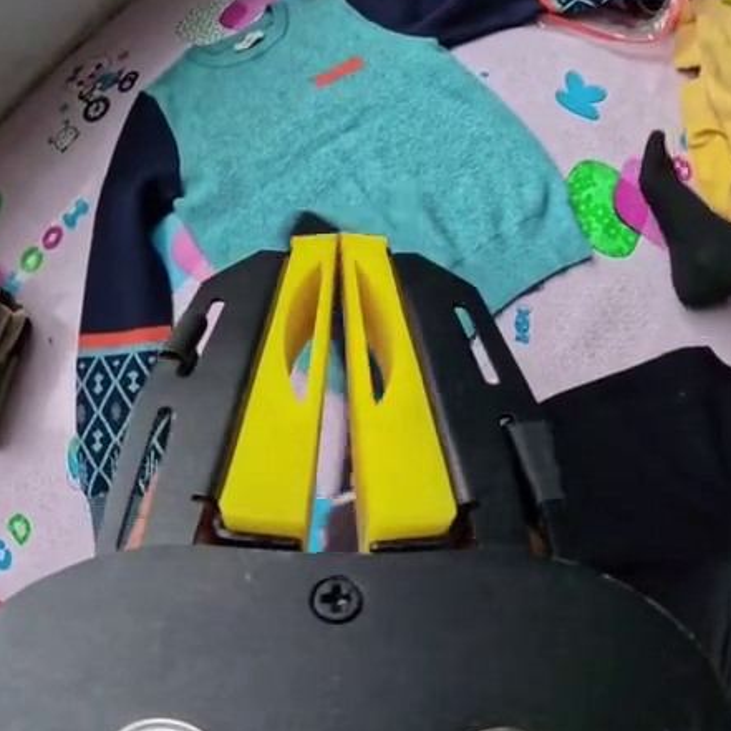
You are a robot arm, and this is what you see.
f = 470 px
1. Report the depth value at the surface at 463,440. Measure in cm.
8.0 centimetres.
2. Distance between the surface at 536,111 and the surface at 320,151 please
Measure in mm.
350 millimetres.
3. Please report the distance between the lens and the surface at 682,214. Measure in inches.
21.1 inches.
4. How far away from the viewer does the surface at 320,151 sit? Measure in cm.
62.5 centimetres.
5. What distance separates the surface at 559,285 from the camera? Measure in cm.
59.3 centimetres.
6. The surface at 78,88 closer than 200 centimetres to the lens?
Yes.
